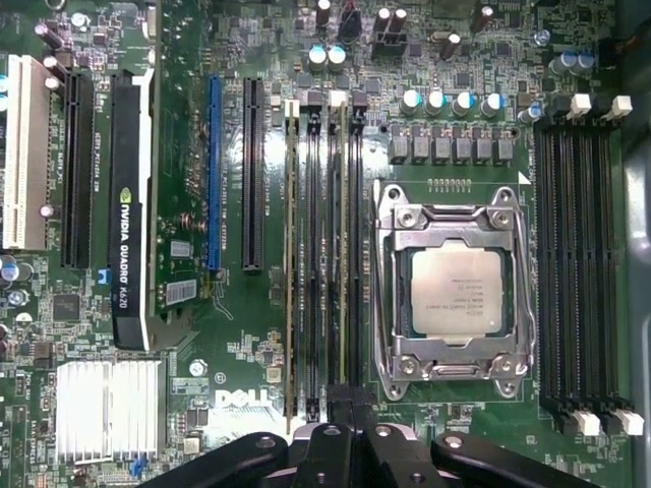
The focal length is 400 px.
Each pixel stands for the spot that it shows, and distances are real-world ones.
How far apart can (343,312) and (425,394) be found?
5.7 cm

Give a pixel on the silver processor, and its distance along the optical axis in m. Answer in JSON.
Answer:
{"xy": [458, 289], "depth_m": 0.188}

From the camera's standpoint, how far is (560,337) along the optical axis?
0.196 meters

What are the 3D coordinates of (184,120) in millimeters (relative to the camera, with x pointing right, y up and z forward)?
(-51, 47, 146)

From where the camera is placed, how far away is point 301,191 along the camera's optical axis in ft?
0.632

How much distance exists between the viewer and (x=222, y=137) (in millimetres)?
193

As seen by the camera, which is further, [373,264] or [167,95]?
[373,264]

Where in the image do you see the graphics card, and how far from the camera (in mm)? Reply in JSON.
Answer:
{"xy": [132, 203], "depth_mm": 122}

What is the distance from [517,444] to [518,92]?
0.575 ft

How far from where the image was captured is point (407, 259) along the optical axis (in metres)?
0.191

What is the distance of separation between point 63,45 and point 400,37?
16.1cm

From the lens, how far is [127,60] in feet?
0.632

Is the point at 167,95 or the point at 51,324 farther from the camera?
the point at 51,324

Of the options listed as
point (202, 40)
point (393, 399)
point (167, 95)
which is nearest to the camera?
point (167, 95)

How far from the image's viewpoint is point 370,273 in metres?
0.193

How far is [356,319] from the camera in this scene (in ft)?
0.625

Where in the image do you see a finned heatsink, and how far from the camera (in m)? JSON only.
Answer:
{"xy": [107, 407], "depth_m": 0.175}

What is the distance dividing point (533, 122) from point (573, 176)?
0.034 meters

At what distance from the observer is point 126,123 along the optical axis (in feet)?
0.403

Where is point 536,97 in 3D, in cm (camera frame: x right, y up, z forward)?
(10.8, 7.8, 20.3)
